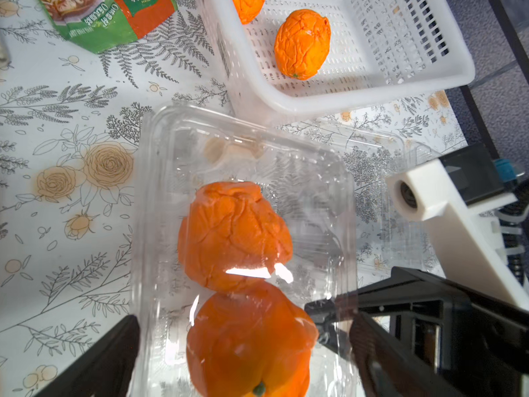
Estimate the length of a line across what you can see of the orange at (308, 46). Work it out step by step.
Physical size ≈ 6.2 cm
Opposite edges: (277, 35), (328, 53)
Size in the image = √((328 − 277)² + (53 − 35)²) = 54 px
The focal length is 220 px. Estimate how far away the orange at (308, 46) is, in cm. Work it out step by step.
Distance = focal length × physical size / size in the image = 220 × 6.2 / 54 = 25.3 cm
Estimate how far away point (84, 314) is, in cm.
17.4
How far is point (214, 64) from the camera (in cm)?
27.0
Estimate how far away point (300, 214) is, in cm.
26.7
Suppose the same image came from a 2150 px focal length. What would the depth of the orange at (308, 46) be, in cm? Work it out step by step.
Distance = focal length × physical size / size in the image = 2150 × 6.2 / 54 = 246.9 cm
